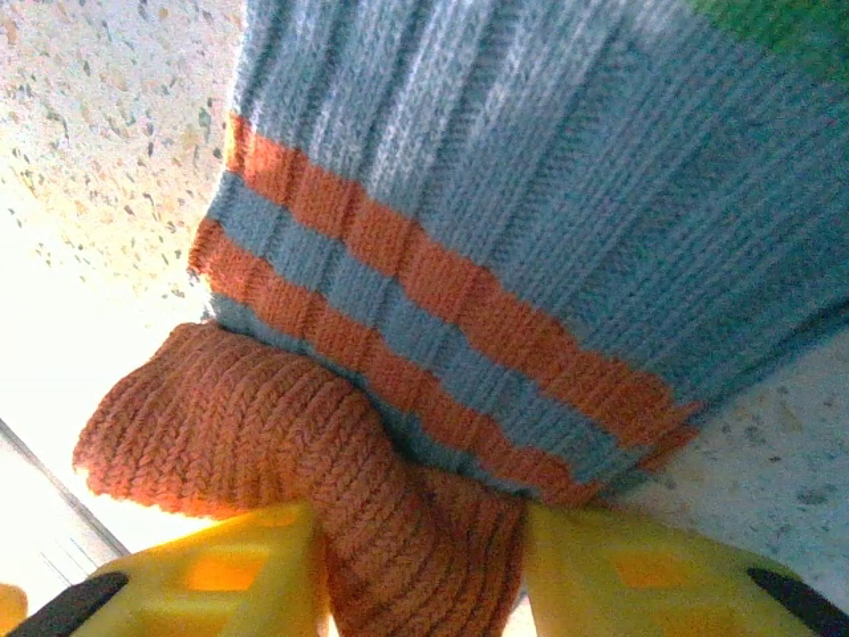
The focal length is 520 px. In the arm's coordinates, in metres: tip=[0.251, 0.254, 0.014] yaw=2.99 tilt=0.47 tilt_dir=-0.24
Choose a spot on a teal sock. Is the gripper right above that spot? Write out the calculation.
Teal sock: pixel (531, 199)
Where the gripper would land: (434, 516)
Error right in the image ≈ 0.014 m
Error up in the image ≈ 0.058 m
Image right, in the arm's axes = (cos(yaw), sin(yaw)) = (cos(2.99), sin(2.99)) = (-0.989, 0.151)
Image up, in the arm's axes = (-sin(yaw), cos(yaw)) = (-0.151, -0.989)
Move = error right × image right + error up × image up = 0.014 × (-0.989, 0.151) + 0.058 × (-0.151, -0.989) = (-0.023, -0.055) m
Target = tip + move = (0.251, 0.254) + (-0.023, -0.055) = (0.228, 0.199) m
Distance to move = √((-0.023)² + (-0.055)²) = 0.060 m
Lined up (within 0.02 m)? 0.060 ≥ 0.02, so no
